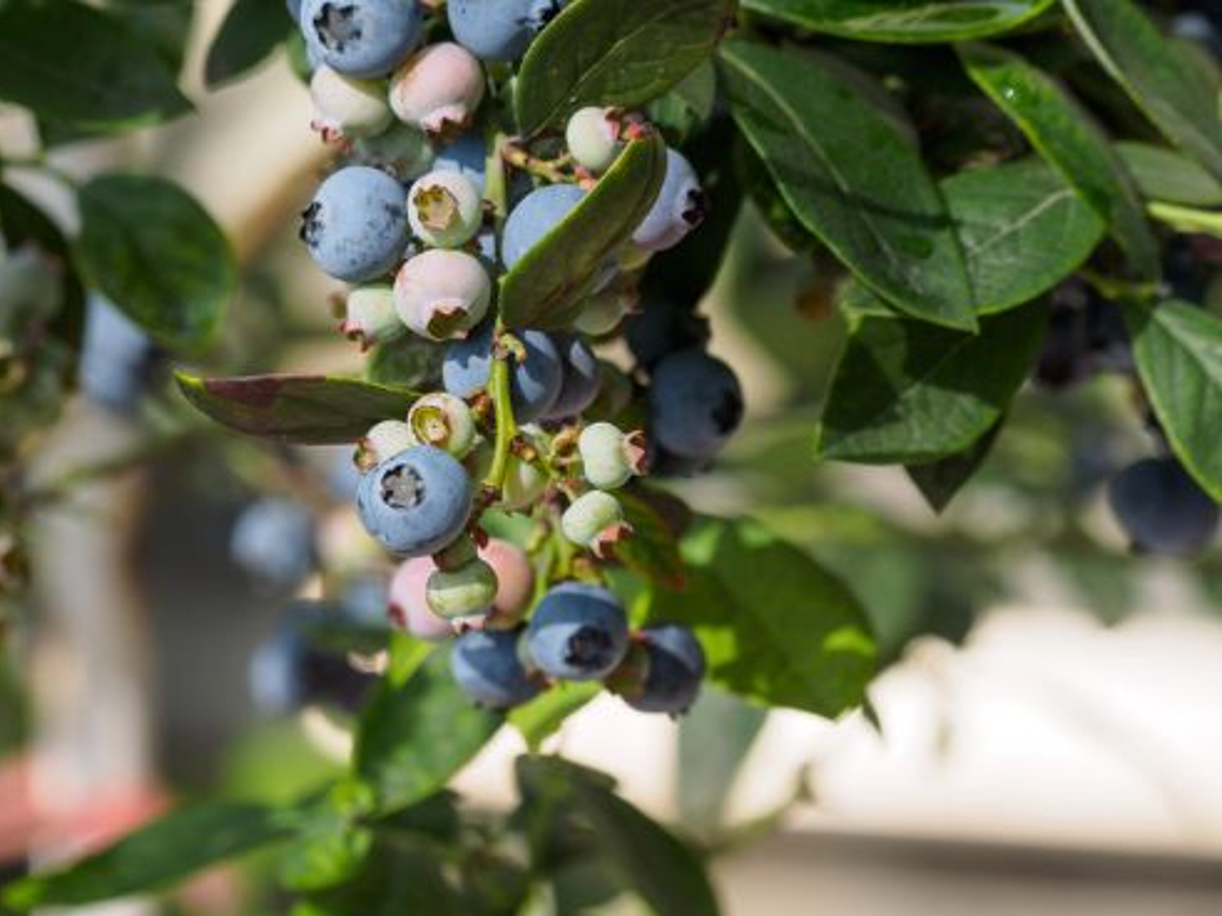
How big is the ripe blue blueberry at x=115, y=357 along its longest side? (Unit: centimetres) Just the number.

1.7

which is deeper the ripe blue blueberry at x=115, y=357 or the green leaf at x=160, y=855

ripe blue blueberry

